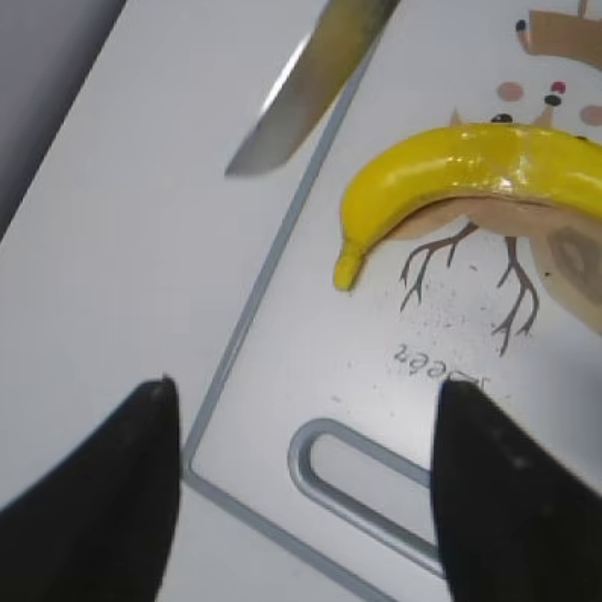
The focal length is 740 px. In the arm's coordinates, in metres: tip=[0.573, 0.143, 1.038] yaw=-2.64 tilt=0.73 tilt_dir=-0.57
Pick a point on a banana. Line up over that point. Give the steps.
Banana: at (523, 163)
Going straight down, the gripper lands at: (513, 445)
Offset right in the image: about 0.018 m
Offset up in the image: about 0.126 m
Image right, in the arm's axes = (cos(yaw), sin(yaw)) = (cos(-2.64), sin(-2.64)) = (-0.877, -0.481)
Image up, in the arm's axes = (-sin(yaw), cos(yaw)) = (0.481, -0.877)
Move = offset right * image right + offset up * image up = 0.018 * (-0.877, -0.481) + 0.126 * (0.481, -0.877) = (0.045, -0.119) m
New position = tip + move = (0.573, 0.143) + (0.045, -0.119) = (0.618, 0.024) m
Length of the move = sqrt(0.045^2 + (-0.119)^2) = 0.127 m
Already lined up (within 0.02 m)? 0.127 >= 0.02, so no
